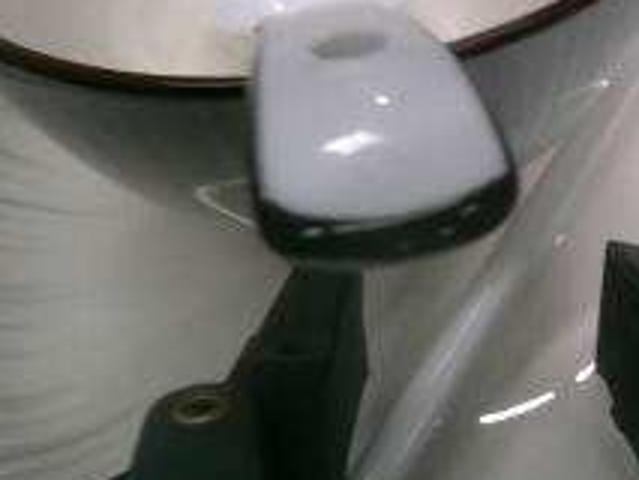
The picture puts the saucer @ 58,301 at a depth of 13.0 cm.
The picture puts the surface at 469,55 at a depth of 6.8 cm.
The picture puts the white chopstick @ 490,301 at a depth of 12.6 cm.
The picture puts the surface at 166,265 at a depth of 13.9 cm.
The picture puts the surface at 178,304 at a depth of 13.4 cm.
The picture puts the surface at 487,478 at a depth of 10.8 cm.
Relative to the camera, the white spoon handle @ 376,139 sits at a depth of 4.3 cm.
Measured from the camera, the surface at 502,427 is 11.4 cm away.
